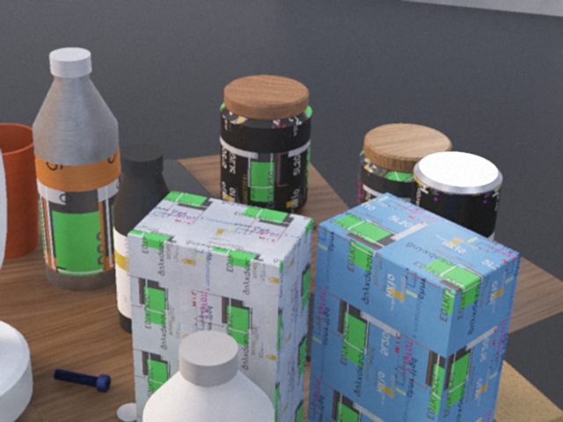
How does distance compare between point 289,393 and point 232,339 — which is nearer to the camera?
point 232,339

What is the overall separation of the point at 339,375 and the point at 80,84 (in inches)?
11.98

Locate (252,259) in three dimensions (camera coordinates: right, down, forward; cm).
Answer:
(-1.5, 2.6, 53.0)

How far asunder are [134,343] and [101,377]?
0.108 metres

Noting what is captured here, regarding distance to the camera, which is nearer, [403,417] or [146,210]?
[403,417]

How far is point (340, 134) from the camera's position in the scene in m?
2.925

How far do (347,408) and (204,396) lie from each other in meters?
0.133

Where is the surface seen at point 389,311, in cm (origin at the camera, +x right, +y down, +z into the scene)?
(6.0, 5.6, 54.5)

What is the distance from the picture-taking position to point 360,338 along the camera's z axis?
1.869ft

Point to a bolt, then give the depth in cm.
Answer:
(84, 379), 68.4 cm

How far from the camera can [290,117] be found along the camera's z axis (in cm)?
87.1

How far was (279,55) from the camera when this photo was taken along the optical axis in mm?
3527

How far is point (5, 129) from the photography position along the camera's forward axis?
32.99 inches

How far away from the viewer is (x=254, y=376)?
56.5 cm

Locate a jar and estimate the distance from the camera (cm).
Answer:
(265, 143), 87.0 cm

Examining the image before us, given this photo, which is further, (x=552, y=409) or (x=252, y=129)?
(x=252, y=129)

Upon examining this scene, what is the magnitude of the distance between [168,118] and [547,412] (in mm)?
2458

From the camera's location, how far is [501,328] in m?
0.559

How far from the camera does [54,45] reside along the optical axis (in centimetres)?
355.2
